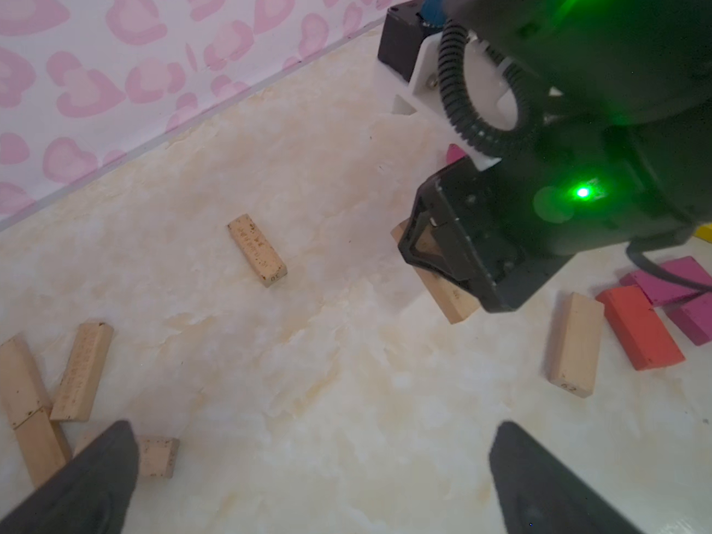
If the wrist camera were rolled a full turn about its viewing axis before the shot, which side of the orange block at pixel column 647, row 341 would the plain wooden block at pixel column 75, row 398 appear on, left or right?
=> Left.
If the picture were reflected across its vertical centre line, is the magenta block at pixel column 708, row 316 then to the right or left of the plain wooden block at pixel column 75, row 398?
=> Left.
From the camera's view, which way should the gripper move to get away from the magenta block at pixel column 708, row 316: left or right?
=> Left.
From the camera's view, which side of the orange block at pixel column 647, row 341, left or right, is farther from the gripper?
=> Right.
